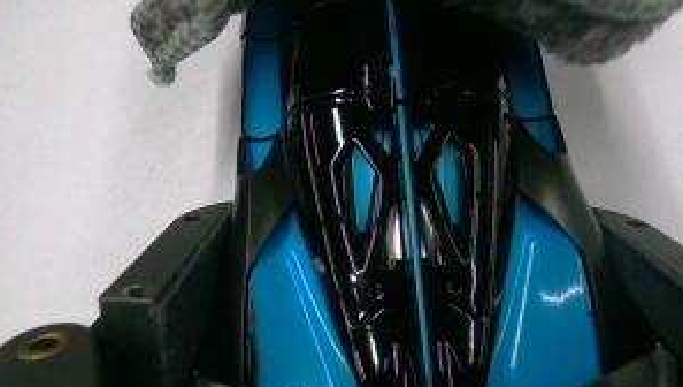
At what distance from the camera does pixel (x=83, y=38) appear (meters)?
0.146 m

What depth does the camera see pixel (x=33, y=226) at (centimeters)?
12.1 cm

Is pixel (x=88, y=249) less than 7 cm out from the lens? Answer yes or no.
no

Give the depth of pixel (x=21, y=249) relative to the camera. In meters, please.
0.119 m

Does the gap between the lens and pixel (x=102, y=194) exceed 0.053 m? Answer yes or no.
yes

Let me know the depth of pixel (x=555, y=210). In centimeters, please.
7.4 cm

